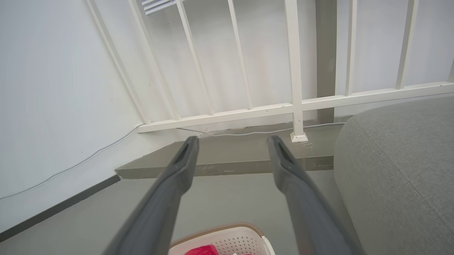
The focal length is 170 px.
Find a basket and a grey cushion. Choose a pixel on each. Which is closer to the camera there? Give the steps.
Basket: pixel (237, 238), depth ~ 44.5 cm
Grey cushion: pixel (394, 149), depth ~ 30.0 cm
Depths: 30.0 < 44.5
Closer to the camera: grey cushion
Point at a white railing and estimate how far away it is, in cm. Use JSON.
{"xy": [221, 117], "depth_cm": 83.0}
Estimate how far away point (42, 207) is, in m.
0.840
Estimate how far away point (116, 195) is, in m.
0.883
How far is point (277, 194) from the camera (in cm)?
65.0
